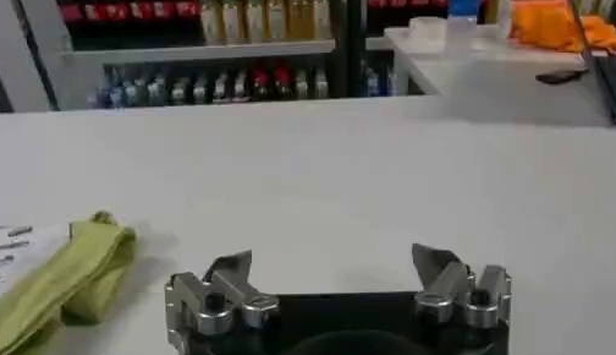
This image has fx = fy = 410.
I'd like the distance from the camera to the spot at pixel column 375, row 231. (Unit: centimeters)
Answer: 38.4
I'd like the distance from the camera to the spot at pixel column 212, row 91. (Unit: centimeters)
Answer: 144.6
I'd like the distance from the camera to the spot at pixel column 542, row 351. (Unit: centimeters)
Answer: 26.6
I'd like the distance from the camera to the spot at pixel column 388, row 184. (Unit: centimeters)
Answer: 45.7
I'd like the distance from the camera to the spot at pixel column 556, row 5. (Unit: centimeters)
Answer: 95.5
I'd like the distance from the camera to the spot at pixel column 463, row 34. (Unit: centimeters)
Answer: 86.4
